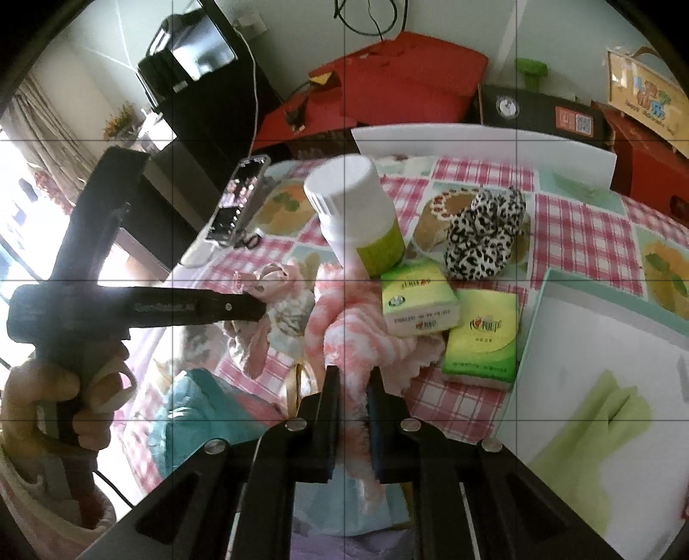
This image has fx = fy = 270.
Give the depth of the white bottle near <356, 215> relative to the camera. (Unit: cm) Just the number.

16.5

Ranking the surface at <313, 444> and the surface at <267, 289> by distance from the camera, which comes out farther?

surface at <267, 289>

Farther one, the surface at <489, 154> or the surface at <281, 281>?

surface at <489, 154>

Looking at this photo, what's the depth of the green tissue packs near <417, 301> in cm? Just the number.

15.9

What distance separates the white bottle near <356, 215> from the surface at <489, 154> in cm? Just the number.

25.7

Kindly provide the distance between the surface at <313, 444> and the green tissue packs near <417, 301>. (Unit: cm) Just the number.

11.0

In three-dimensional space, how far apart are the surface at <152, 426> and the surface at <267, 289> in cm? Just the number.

13.2

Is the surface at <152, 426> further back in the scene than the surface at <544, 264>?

Nope.

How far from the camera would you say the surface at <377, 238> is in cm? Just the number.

18.1

